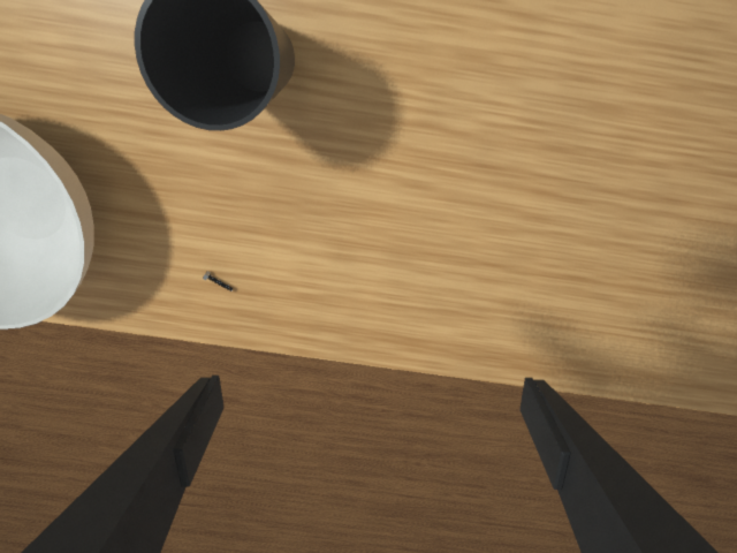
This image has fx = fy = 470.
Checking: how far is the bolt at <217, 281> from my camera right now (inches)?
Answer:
16.3 inches
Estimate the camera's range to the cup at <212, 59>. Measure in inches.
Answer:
12.6 inches
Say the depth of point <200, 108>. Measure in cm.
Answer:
27.3 centimetres
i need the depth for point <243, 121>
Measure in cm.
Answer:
25.4 centimetres
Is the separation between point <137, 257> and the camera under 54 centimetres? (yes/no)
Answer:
yes
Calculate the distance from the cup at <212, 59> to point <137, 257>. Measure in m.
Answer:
0.187 metres
